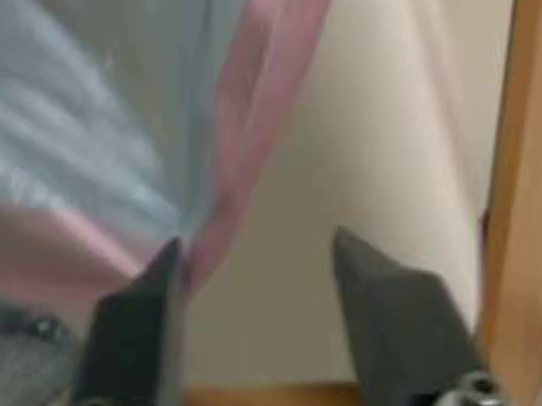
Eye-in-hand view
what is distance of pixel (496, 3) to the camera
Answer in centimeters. about 35.8 centimeters
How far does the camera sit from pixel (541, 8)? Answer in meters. about 0.350 meters
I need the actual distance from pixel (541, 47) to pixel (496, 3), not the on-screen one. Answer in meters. about 0.035 meters
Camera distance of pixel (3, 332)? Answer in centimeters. about 74.0 centimeters
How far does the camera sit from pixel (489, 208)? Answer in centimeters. about 39.1 centimeters
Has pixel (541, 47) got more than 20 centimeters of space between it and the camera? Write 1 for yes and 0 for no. 1
